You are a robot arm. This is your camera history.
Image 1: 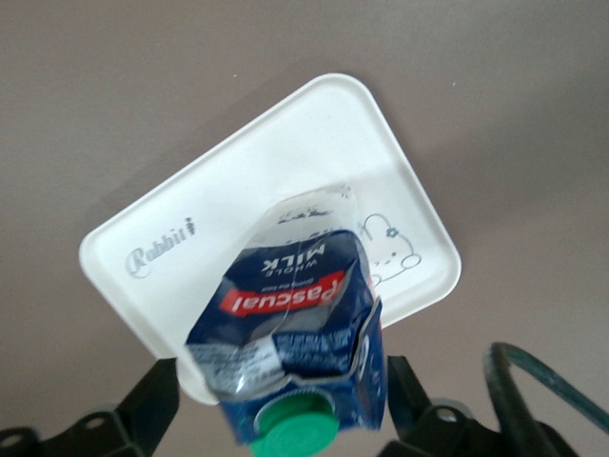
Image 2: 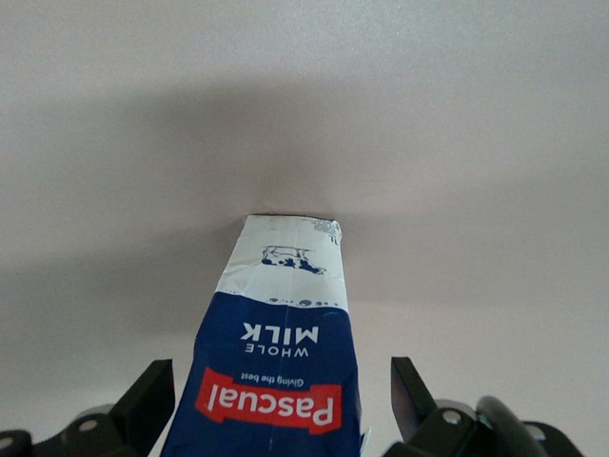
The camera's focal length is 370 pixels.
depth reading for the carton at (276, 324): 16.6 cm
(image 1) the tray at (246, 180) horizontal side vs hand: Left
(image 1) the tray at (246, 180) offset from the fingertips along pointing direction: 15.9 cm
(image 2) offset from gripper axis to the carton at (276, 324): 0.3 cm to the left and 1.7 cm up
